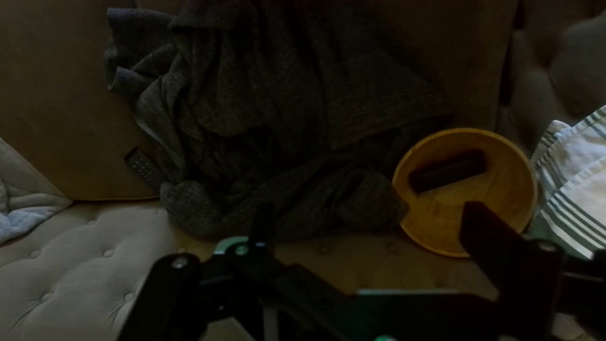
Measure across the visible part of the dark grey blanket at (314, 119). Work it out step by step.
True span ≈ 68.9 cm
Edge pixels: (135, 119), (450, 119)
Span in pixels = 450 - 135 = 315 px
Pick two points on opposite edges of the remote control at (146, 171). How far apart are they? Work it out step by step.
True span ≈ 10.4 cm
Edge pixels: (127, 153), (160, 185)
Span in pixels = √((160 - 127)² + (185 - 153)²) = 46 px
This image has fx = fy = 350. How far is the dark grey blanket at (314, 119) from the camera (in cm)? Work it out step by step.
Distance = focal length × true span / span in pixels = 350 × 68.9 / 315 = 76.6 cm
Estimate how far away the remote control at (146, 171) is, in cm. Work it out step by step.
Distance = focal length × true span / span in pixels = 350 × 10.4 / 46 = 79.1 cm
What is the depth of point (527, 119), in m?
0.71
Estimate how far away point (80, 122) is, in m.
0.77
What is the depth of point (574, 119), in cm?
60.4
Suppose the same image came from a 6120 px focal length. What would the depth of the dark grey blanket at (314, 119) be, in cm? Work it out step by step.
Distance = focal length × true span / span in pixels = 6120 × 68.9 / 315 = 1338.6 cm
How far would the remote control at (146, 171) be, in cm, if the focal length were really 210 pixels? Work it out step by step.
Distance = focal length × true span / span in pixels = 210 × 10.4 / 46 = 47.5 cm
